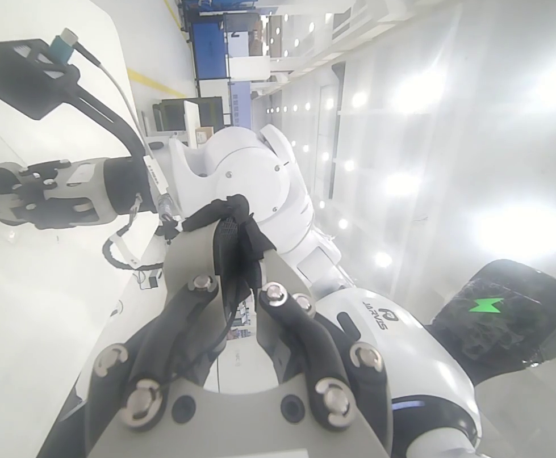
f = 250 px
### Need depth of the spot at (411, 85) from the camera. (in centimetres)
About 460.5 centimetres

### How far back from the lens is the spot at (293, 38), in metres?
About 5.985 metres

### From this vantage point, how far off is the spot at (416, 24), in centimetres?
About 445.2 centimetres

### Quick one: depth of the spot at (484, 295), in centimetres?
About 57.7 centimetres

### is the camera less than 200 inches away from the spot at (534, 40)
Yes

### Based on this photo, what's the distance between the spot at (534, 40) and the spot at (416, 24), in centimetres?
About 172.9 centimetres

